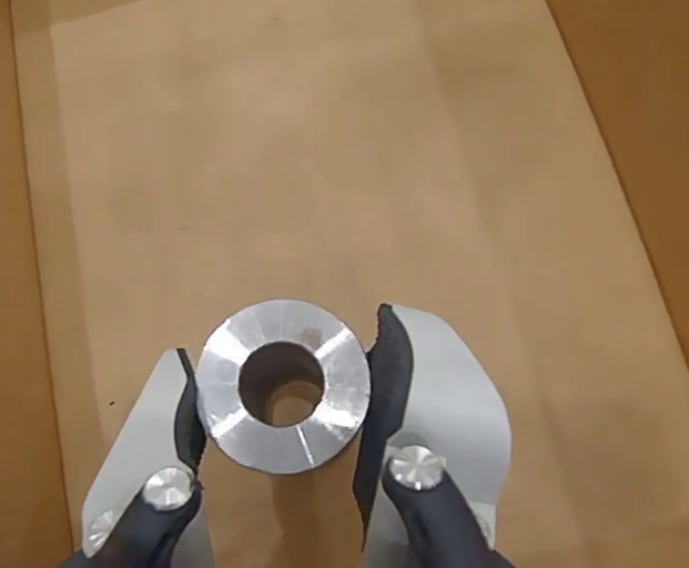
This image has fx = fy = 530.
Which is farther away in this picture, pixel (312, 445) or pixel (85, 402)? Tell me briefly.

Probably pixel (85, 402).

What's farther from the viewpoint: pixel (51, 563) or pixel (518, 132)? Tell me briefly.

My answer is pixel (518, 132).

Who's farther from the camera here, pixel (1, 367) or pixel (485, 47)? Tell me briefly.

It would be pixel (485, 47).

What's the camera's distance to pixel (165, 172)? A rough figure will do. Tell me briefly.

About 8 in from the camera.

